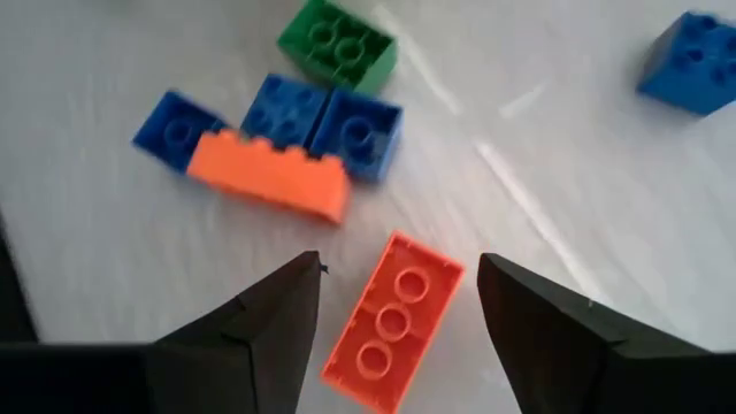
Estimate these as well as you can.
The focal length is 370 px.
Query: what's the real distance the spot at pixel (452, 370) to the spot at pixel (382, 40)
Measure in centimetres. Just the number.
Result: 14.9
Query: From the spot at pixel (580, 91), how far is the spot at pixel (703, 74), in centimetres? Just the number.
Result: 4.4
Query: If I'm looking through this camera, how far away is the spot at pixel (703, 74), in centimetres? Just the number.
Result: 15.2
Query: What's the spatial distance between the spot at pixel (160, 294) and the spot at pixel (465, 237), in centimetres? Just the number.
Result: 14.7
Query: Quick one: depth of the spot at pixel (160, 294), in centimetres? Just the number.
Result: 17.9
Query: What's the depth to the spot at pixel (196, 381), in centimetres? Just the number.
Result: 4.1
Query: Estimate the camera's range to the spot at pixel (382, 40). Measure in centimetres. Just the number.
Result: 17.0
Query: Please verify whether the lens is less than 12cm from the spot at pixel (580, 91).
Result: No.
